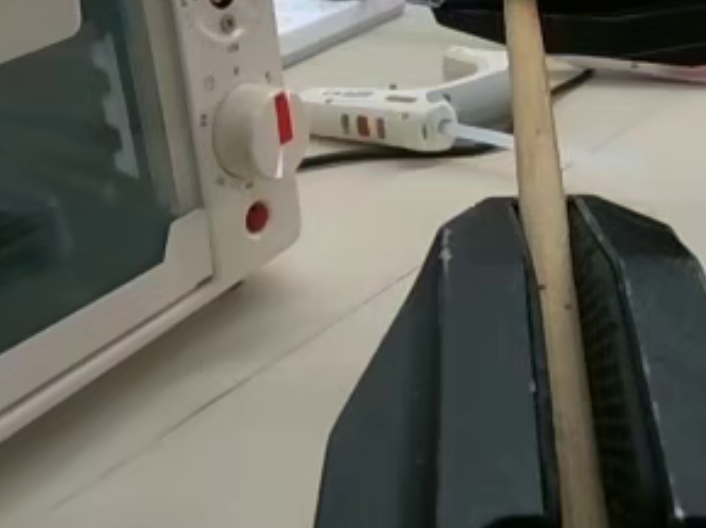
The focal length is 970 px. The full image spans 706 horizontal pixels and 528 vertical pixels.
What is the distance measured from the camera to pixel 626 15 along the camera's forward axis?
121 mm

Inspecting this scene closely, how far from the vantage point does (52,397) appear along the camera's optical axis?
0.326 m

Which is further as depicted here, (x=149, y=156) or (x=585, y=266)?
(x=149, y=156)

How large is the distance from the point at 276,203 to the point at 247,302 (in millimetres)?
50

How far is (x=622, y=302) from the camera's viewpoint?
0.239ft

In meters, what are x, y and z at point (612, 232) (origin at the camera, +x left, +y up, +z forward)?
(-0.023, 0.003, 0.083)

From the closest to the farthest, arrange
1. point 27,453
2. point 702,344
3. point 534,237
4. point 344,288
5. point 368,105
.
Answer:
point 702,344 → point 534,237 → point 27,453 → point 344,288 → point 368,105

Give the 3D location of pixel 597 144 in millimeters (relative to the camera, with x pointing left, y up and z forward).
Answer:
(-146, 71, 559)

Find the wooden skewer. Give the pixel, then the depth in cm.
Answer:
[541, 217], 9.2 cm

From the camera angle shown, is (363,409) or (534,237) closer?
(363,409)

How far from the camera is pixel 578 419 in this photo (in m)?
0.074

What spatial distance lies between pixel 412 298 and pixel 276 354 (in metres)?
0.316

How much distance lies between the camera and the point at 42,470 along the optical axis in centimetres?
34.1

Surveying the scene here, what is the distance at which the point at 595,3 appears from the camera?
4.85 inches

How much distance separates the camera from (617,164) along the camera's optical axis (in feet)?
1.743

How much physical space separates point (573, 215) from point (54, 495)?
27.6cm

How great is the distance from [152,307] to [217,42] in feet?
0.327

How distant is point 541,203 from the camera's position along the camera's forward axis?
94mm
